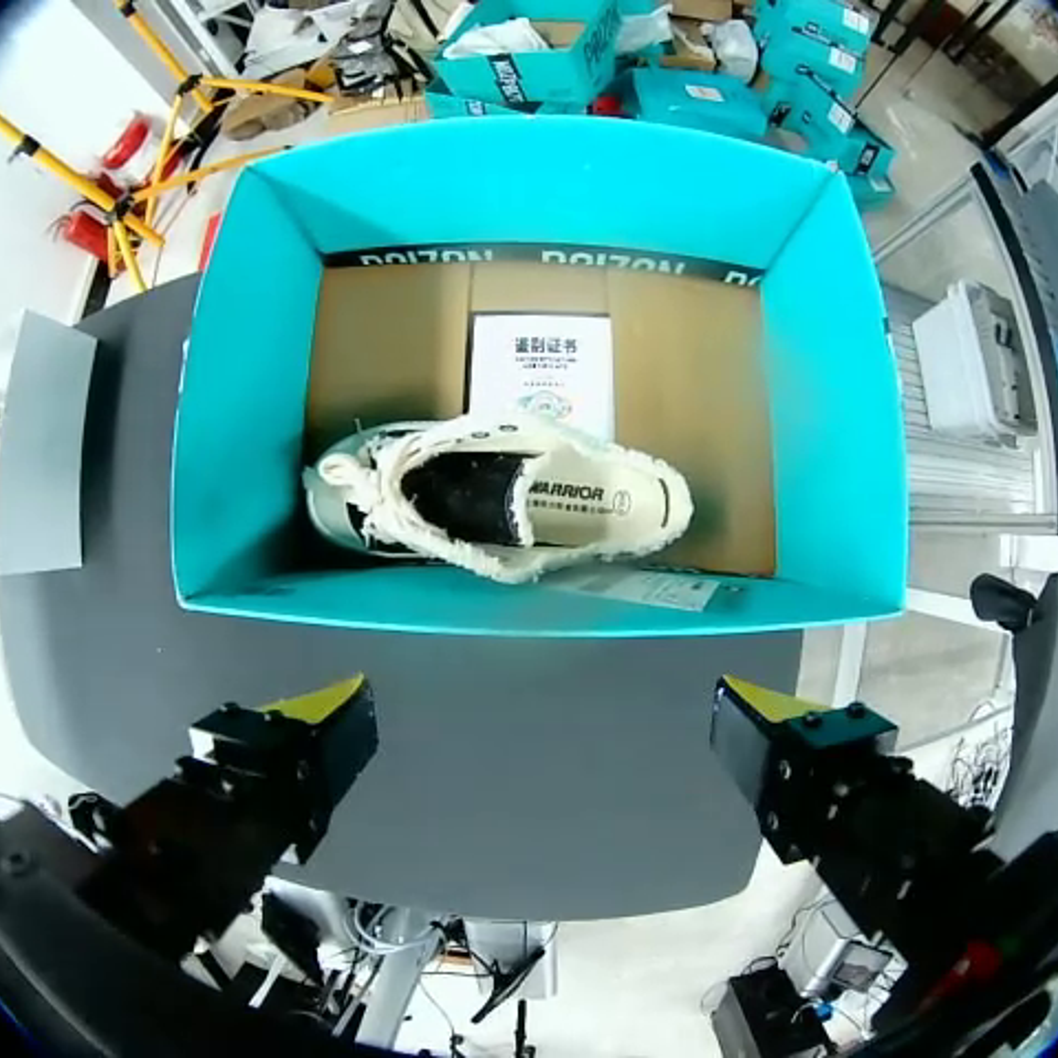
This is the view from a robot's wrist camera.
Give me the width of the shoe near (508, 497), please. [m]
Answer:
Around 0.089 m
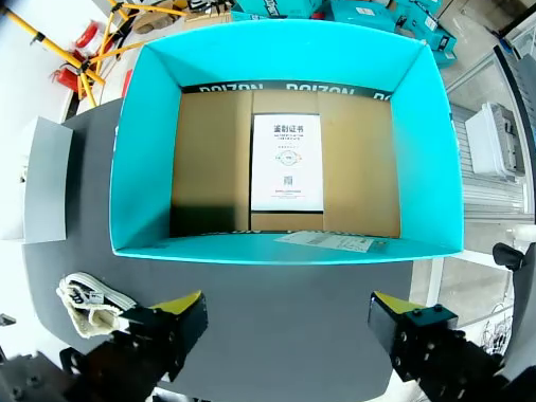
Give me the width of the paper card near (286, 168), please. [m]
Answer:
Around 0.110 m
